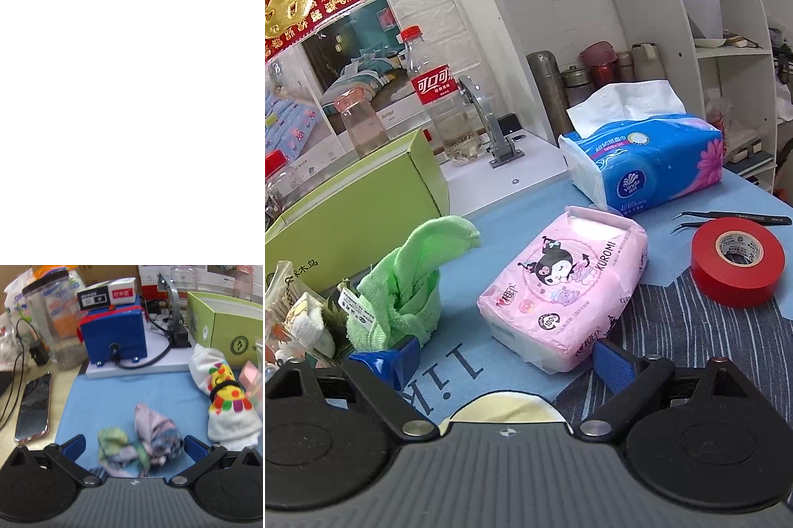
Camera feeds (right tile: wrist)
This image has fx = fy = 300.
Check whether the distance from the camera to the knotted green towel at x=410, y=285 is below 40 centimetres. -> Yep.
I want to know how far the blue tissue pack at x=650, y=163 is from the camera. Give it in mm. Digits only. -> 219
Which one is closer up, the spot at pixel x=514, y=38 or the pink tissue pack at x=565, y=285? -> pink tissue pack at x=565, y=285
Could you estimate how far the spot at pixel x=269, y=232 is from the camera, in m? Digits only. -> 0.331
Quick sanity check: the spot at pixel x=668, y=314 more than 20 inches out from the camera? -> Nope.
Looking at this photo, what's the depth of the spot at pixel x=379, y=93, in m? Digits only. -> 0.455
